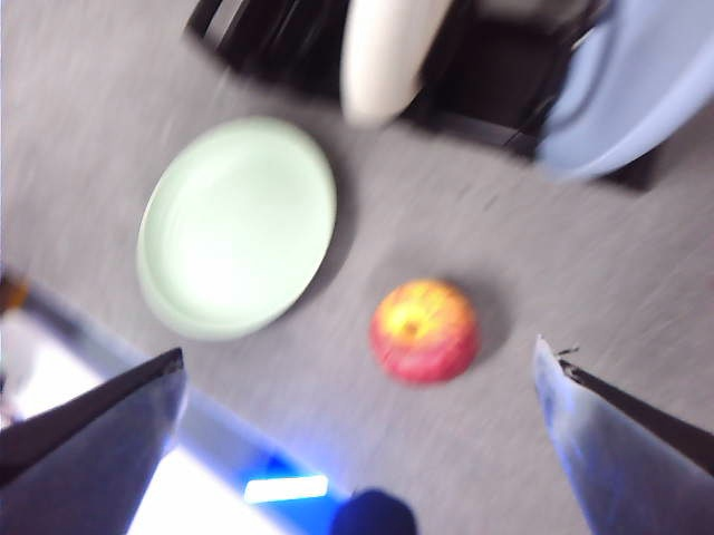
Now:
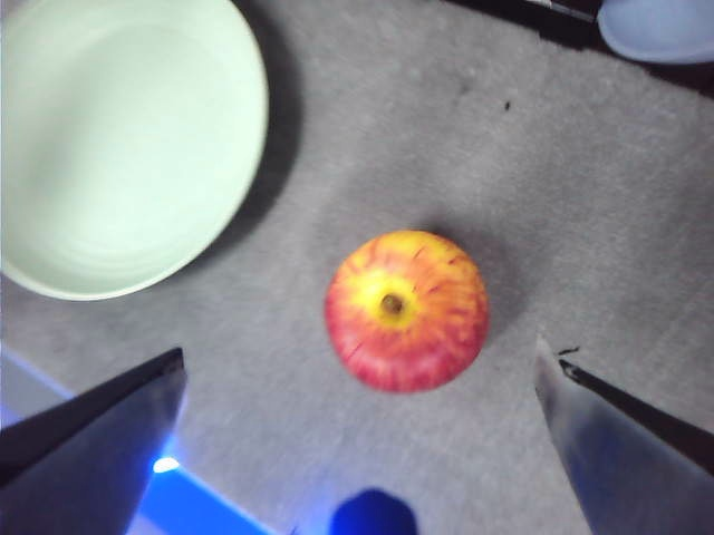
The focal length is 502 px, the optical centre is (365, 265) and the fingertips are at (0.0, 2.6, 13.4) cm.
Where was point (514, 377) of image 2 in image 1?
[505, 381]
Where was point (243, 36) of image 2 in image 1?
[321, 164]
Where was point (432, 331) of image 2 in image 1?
[436, 338]
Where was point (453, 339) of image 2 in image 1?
[450, 343]
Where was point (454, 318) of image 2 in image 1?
[450, 329]
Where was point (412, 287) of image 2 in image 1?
[424, 312]
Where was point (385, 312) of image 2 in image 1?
[408, 329]
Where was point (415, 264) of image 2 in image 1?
[426, 297]
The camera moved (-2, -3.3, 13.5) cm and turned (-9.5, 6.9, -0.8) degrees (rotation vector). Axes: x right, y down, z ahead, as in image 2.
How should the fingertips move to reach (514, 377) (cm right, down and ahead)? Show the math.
Same point in image 1: (505, 381)
Lens distortion: small
With the camera's turn undone = (505, 381) rotated by (9.5, -6.9, 0.8) degrees = (438, 295)
Disparity in y = 295 - 377 = -82 px
Pixels from centre = 295 - 265 = 30 px
Depth = (focal length · move down - pixels from centre · move ahead) / disparity = (502 · (-3.3) - 30 · 13.5) / (-82) = (-1656.6 - 405) / (-82) = -2061.6 / (-82) = 25.1 cm
Right of the camera = (x - centre x) · depth / focal length = (514 - 365) · 25.1 / 502 = 7.5 cm
Down from the camera = (y - centre y) · depth / focal length = (377 - 265) · 25.1 / 502 = 5.6 cm
Offset = (right, down, depth) - fingertips = (7.5, 5.6, 25.1) - (0.0, 2.6, 13.4) = (7.5, 3.0, 11.7) cm
Between the fingers? no
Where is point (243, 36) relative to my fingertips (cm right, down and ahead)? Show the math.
Same point in image 1: (321, 164)
Lens distortion: small
With the camera's turn undone = (321, 164) rotated by (9.5, -6.9, 0.8) degrees = (257, 70)
Disparity in y = 70 - 36 = 34 px
Pixels from centre = 70 - 265 = -195 px
Depth = (focal length · move down - pixels from centre · move ahead) / disparity = (502 · (-3.3) - (-195) · 13.5) / 34 = (-1656.6 - (-2632.5)) / 34 = 975.9 / 34 = 28.7 cm
Right of the camera = (x - centre x) · depth / focal length = (243 - 365) · 28.7 / 502 = -7.0 cm
Down from the camera = (y - centre y) · depth / focal length = (36 - 265) · 28.7 / 502 = -13.1 cm
Offset = (right, down, depth) - fingertips = (-7.0, -13.1, 28.7) - (0.0, 2.6, 13.4) = (-7.0, -15.7, 15.3) cm
Between the fingers? no
